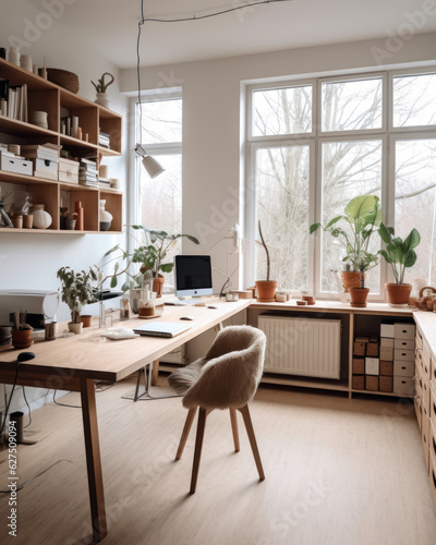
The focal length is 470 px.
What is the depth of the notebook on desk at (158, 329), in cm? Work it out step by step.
Edges: (133, 328), (185, 331)
Actual size ≈ 27.6 cm
Size in pixels = √((185 - 133)² + (331 - 328)²) = 52 px
Distance = focal length · actual size / size in pixels = 470 · 27.6 / 52 = 249.5 cm
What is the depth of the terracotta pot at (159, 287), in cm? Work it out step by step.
Edges: (160, 274), (156, 297)
Actual size ≈ 18.5 cm
Size in pixels = √((160 - 156)² + (297 - 274)²) = 23 px
Distance = focal length · actual size / size in pixels = 470 · 18.5 / 23 = 378.0 cm
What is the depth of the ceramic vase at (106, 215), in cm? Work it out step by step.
Edges: (104, 200), (104, 231)
Actual size ≈ 26.2 cm
Size in pixels = 231 - 200 = 31 px
Distance = focal length · actual size / size in pixels = 470 · 26.2 / 31 = 397.2 cm
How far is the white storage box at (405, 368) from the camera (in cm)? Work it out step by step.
Edges: (393, 368), (414, 368)
Actual size ≈ 16.4 cm
Size in pixels = 414 - 393 = 21 px
Distance = focal length · actual size / size in pixels = 470 · 16.4 / 21 = 367.0 cm
